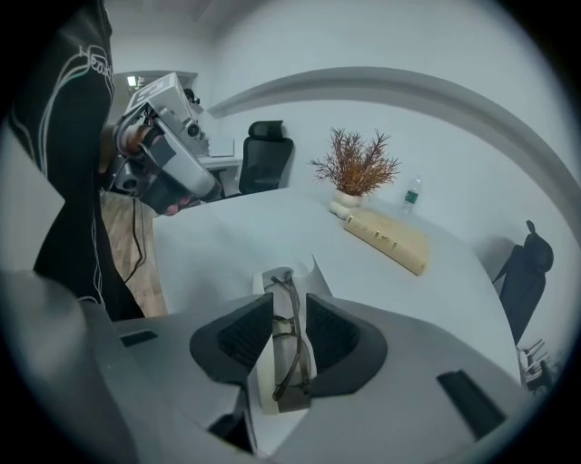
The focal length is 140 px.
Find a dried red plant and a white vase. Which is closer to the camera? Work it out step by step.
Dried red plant: at (358, 168), depth ≈ 32.0 cm
White vase: at (341, 203), depth ≈ 40.1 cm
Depths: 32.0 < 40.1
Closer: dried red plant
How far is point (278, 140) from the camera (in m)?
1.028
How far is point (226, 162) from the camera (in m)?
1.332
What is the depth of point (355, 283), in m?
0.216
